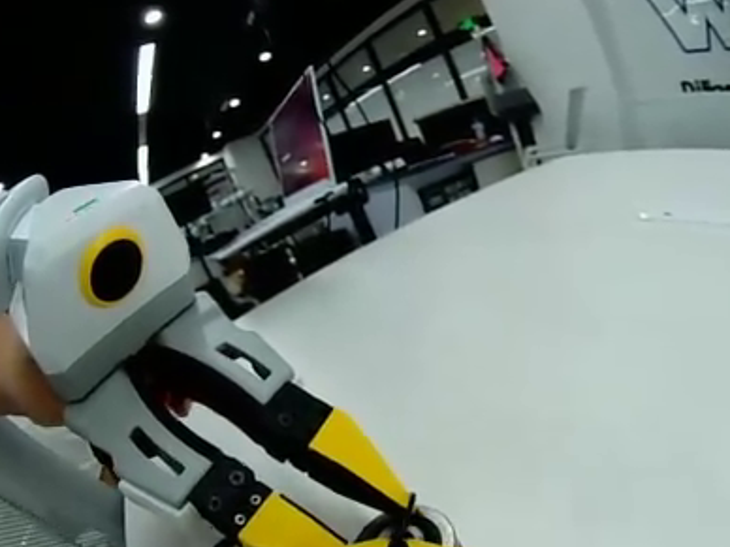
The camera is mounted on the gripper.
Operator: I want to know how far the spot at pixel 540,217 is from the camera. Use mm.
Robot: 497mm.
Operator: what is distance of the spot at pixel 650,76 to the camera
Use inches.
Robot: 57.8in.
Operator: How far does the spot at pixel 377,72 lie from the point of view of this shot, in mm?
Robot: 3894mm.
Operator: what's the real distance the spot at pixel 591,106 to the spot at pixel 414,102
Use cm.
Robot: 223.9cm.
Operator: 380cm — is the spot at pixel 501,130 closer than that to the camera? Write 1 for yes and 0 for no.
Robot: 1
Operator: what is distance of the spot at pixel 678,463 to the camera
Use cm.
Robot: 11.2cm.
